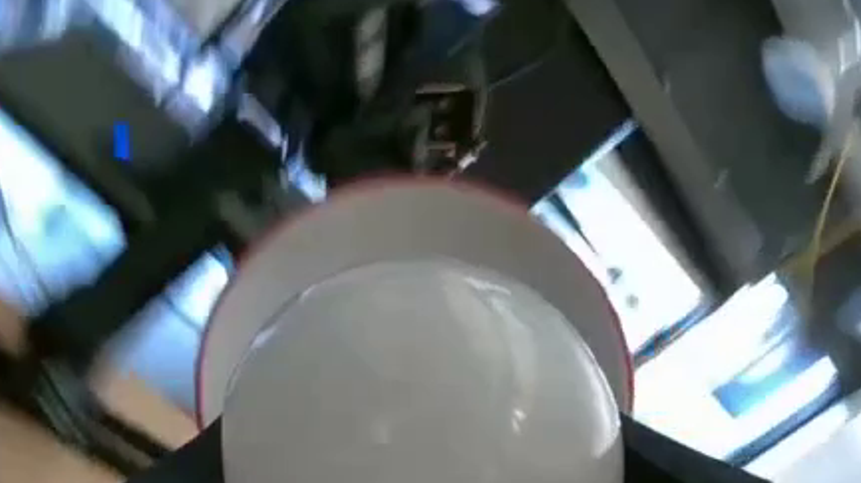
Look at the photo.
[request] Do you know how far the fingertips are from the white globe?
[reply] ~0.030m
